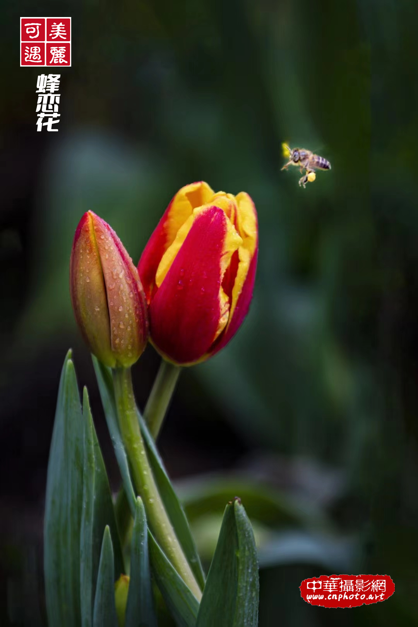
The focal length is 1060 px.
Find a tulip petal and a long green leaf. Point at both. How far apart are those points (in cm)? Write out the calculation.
Tulip petal: pixel (242, 269), depth: about 32.9 cm
Long green leaf: pixel (156, 471), depth: about 34.3 cm
Offset across the image: about 7.0 cm
Depth offset = 34.3 - 32.9 = 1.4 cm
Distance = sqrt(offset across the image^2 + depth offset^2) = sqrt(7.0^2 + 1.4^2) = 7.1 cm
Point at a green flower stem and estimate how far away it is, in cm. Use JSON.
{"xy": [148, 479], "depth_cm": 33.7}
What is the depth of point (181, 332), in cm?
33.4
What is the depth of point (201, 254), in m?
0.32
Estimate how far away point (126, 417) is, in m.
0.34
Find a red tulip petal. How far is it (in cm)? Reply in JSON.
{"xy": [191, 292], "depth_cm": 32.7}
